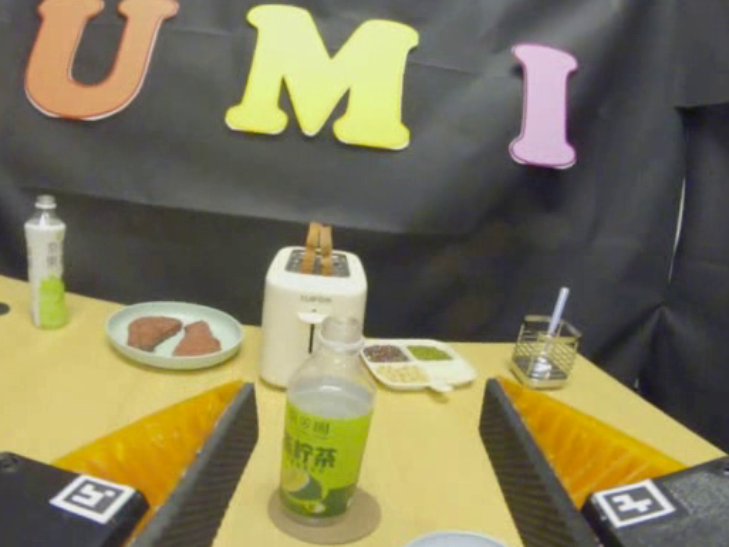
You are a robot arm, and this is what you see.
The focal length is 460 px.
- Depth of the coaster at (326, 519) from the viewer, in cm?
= 32.8
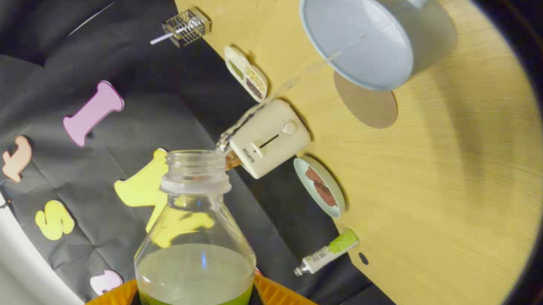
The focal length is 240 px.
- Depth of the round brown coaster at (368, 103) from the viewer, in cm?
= 32.7
